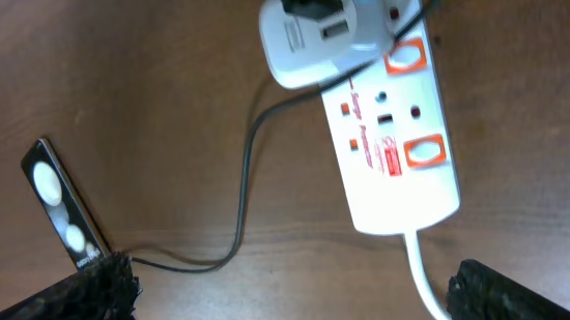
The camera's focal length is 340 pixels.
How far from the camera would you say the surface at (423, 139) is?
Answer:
18.6 centimeters
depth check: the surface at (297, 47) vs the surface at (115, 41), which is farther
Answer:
the surface at (115, 41)
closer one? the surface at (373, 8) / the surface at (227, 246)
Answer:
the surface at (373, 8)
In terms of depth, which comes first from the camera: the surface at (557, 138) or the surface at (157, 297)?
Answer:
the surface at (557, 138)
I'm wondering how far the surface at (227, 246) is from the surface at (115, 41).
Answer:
21.8 centimeters
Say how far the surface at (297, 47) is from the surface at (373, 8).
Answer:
4.1 centimeters
